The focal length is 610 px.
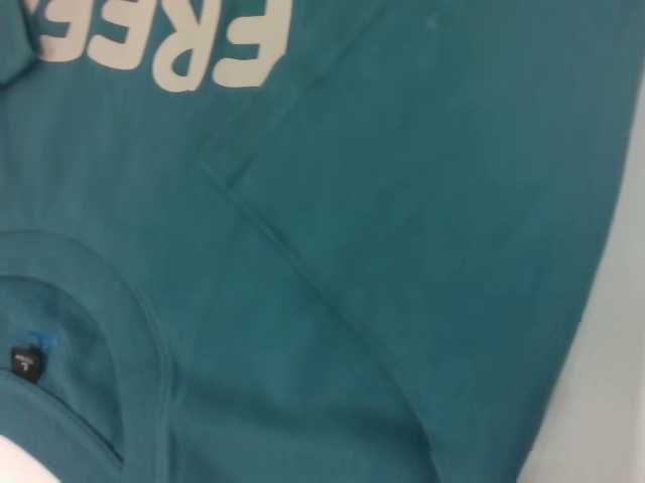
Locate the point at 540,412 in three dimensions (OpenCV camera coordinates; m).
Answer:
(0.072, 0.057, 0.208)

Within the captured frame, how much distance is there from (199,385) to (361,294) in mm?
81

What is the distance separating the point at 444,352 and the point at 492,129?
84mm

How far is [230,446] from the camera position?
24.8 cm

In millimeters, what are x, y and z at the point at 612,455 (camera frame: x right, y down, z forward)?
(92, 68, 199)

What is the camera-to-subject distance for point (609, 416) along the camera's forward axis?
7.92 inches

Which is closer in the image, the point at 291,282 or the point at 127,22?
the point at 291,282

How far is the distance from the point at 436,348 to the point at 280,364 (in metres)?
0.064

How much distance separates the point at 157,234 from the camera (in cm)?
27.9

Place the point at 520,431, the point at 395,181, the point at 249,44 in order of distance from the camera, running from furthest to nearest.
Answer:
1. the point at 249,44
2. the point at 395,181
3. the point at 520,431

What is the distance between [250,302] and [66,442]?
111 millimetres

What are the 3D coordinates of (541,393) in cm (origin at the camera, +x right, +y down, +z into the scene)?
(7.2, 5.1, 20.9)

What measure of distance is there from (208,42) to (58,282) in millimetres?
134

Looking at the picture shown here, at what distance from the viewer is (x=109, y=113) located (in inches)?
11.90

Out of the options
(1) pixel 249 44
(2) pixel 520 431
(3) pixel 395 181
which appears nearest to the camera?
(2) pixel 520 431

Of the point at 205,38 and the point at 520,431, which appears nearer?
the point at 520,431

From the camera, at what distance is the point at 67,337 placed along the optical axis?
28.9 centimetres

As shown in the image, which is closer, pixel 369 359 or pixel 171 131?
pixel 369 359

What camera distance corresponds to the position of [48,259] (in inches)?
11.81

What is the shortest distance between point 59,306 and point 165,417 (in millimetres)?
80

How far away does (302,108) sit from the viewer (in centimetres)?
26.1

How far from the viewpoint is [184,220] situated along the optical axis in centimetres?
27.5

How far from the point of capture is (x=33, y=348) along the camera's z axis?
295 millimetres
